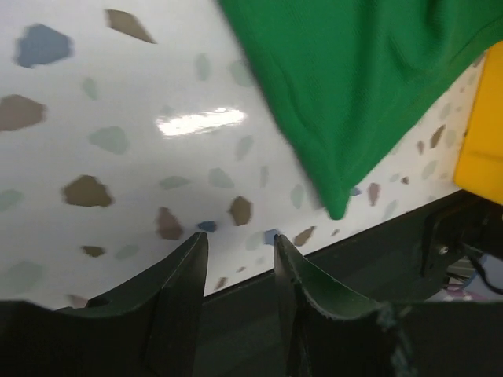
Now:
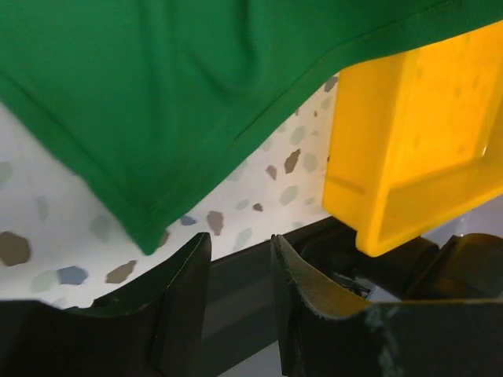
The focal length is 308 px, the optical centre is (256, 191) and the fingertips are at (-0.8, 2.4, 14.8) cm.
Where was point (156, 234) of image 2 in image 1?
[344, 200]
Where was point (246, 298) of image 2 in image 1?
[385, 266]
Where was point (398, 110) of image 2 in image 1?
out of view
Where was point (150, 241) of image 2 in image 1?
[340, 206]
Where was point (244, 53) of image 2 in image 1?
[427, 32]
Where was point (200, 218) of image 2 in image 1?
[364, 189]
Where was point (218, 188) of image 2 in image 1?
[381, 162]
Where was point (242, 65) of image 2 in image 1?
[424, 44]
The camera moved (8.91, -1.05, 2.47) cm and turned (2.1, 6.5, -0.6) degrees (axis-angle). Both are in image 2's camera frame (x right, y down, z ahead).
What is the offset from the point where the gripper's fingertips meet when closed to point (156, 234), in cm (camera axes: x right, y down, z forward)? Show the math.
Match in image 1: (344, 200)
Lens distortion: small
Corrected for the turn = (344, 200) rotated by (-2.1, -6.5, 0.6) degrees = (307, 212)
Parallax in x = 307 - 156 = 151 px
Pixels from centre = 307 - 256 = 51 px
Depth = (focal length * move right - pixels from centre * move ahead) / parallax = (308 * 8.91 - 51 * 2.47) / 151 = (2744.28 - 125.97) / 151 = 2618.31 / 151 = 17.3 cm
Right of the camera = (x - centre x) * depth / focal length = (156 - 256) * 17.3 / 308 = -5.6 cm
Down from the camera = (y - centre y) * depth / focal length = (234 - 191) * 17.3 / 308 = 2.4 cm
Offset = (right, down, depth) - fingertips = (-5.6, 2.4, 17.3) - (-0.8, 2.4, 14.8) = (-4.8, 0.0, 2.5) cm
Would the fingertips close on that exact spot? no
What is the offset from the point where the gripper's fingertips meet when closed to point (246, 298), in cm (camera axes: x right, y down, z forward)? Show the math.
Match in image 1: (385, 266)
Lens distortion: small
Corrected for the turn = (385, 266) rotated by (-2.1, -6.5, 0.6) degrees = (346, 276)
Parallax in x = 346 - 246 = 100 px
Pixels from centre = 346 - 256 = 90 px
Depth = (focal length * move right - pixels from centre * move ahead) / parallax = (308 * 8.91 - 90 * 2.47) / 100 = (2744.28 - 222.3) / 100 = 2521.98 / 100 = 25.2 cm
Right of the camera = (x - centre x) * depth / focal length = (246 - 256) * 25.2 / 308 = -0.8 cm
Down from the camera = (y - centre y) * depth / focal length = (298 - 191) * 25.2 / 308 = 8.8 cm
Offset = (right, down, depth) - fingertips = (-0.8, 8.8, 25.2) - (-0.8, 2.4, 14.8) = (0.0, 6.4, 10.4) cm
Would the fingertips close on that exact spot? no
